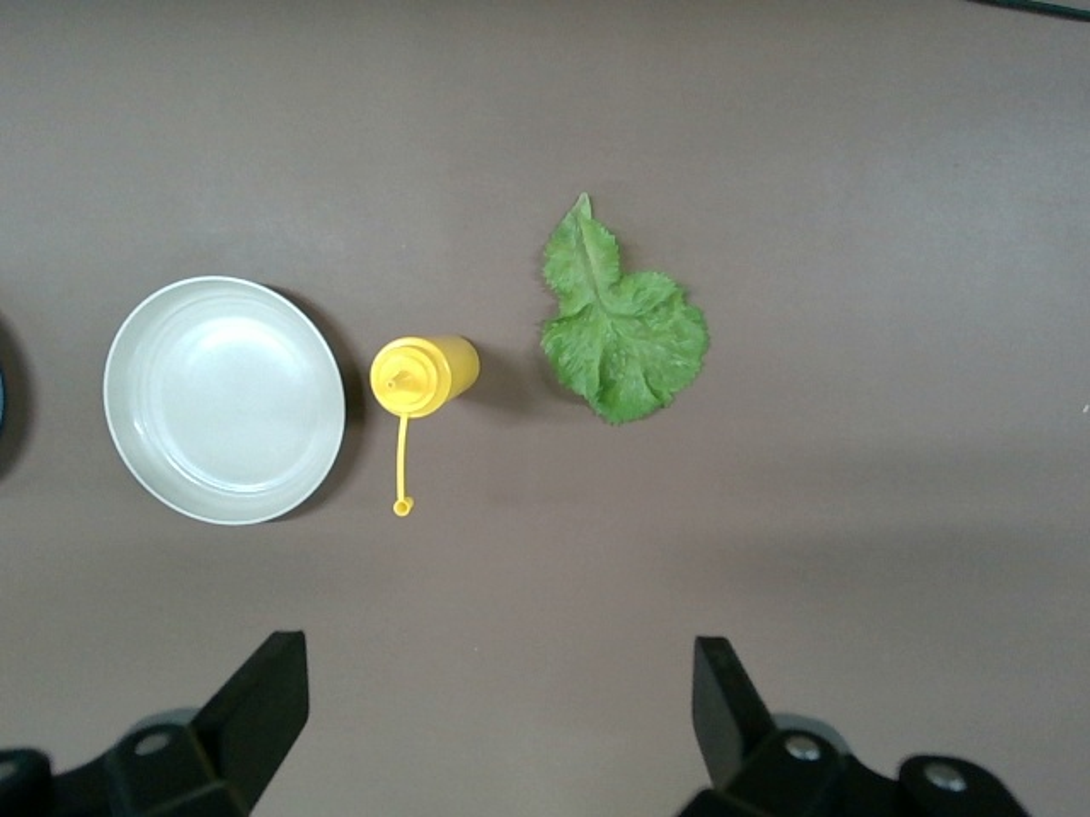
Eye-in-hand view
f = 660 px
1. If crop_x is updated from the leaf @ (625,339)'s center x to the yellow bottle @ (418,373)'s center x, does the crop move toward the left or right?
left
2. Rotate the picture 270 degrees clockwise. Does the yellow bottle @ (418,373) end up below or above the leaf @ (625,339)?
below
